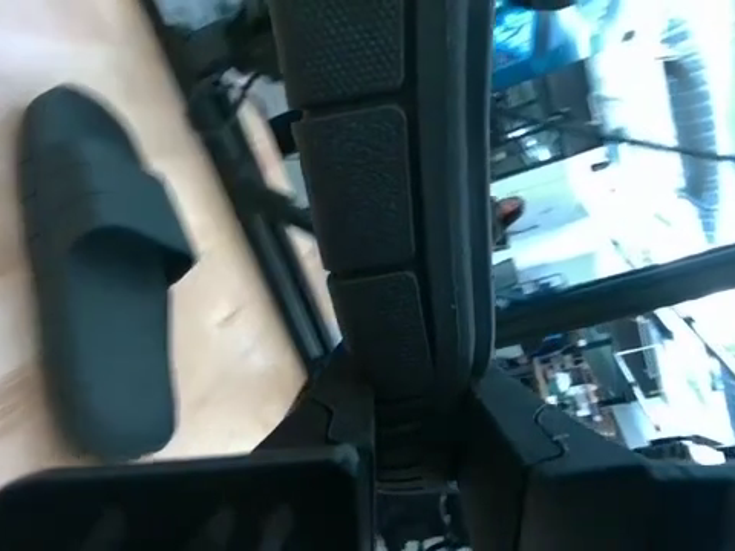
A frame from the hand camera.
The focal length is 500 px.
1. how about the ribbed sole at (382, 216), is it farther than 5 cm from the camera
yes
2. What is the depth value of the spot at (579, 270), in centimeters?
about 423.1 cm
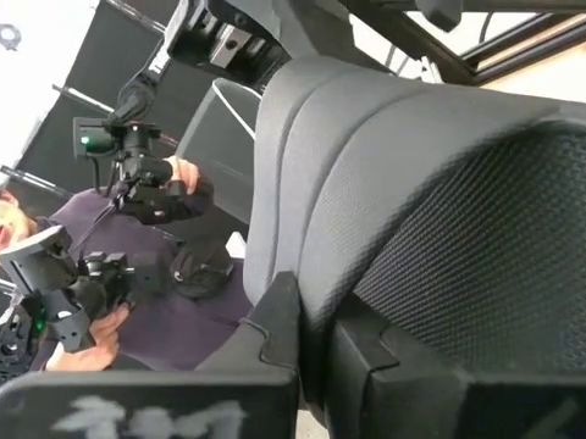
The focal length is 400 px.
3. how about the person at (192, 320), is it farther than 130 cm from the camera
no
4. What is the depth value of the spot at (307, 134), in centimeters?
about 11.5 cm
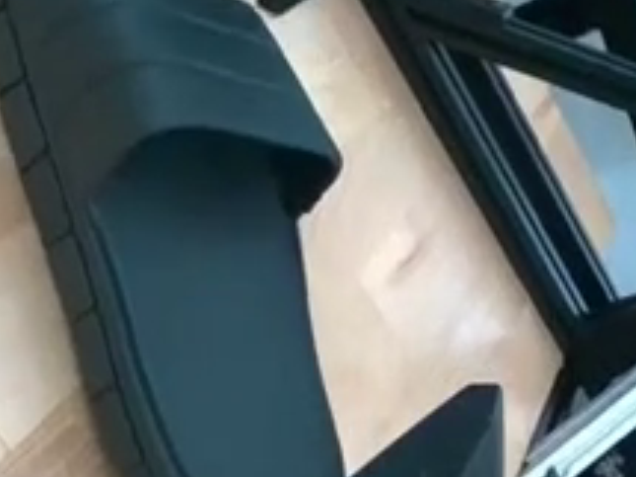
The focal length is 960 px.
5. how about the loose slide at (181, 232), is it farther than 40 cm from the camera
no
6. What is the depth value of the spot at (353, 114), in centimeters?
about 48.3 cm
